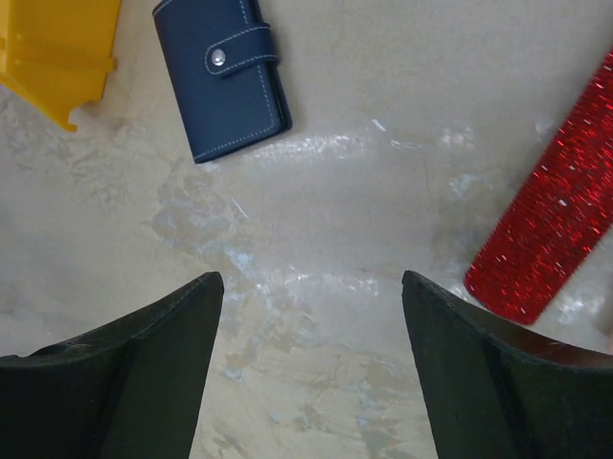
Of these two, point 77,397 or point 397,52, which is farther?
point 397,52

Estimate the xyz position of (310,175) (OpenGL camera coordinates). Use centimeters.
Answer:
(-0.2, 3.8, -24.0)

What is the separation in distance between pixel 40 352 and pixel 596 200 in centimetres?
18.7

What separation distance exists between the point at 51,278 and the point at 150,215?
178mm

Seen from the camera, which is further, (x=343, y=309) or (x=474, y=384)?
(x=343, y=309)

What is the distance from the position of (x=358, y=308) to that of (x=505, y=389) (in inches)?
6.96

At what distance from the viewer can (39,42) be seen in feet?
0.77

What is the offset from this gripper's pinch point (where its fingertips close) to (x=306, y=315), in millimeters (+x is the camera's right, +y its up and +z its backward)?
(-4, -38, -115)

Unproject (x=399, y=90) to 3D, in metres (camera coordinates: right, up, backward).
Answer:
(0.047, 0.080, -0.206)

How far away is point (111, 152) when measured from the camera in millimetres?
313

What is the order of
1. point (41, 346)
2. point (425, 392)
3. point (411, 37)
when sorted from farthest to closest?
1. point (41, 346)
2. point (411, 37)
3. point (425, 392)

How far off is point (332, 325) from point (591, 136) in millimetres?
178

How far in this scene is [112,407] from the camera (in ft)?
0.23

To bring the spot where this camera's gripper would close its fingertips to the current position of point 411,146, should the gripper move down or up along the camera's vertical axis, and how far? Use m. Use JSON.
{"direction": "up", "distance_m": 0.067}

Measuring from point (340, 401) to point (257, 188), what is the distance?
0.530ft

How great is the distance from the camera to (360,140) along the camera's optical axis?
221mm

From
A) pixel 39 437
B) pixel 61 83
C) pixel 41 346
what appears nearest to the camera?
pixel 39 437

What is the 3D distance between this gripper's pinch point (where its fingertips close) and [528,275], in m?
0.10

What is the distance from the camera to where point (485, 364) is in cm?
7.8

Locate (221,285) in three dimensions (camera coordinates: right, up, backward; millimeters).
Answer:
(-37, -20, -151)

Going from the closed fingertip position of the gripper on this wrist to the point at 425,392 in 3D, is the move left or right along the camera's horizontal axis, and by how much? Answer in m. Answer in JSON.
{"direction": "right", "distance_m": 0.037}

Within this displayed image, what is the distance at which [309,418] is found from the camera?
0.28m

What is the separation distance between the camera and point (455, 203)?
8.11 inches

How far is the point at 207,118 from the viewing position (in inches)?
9.55

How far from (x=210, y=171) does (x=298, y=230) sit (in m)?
0.08

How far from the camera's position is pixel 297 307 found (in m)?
0.27

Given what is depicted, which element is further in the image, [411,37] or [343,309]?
[343,309]
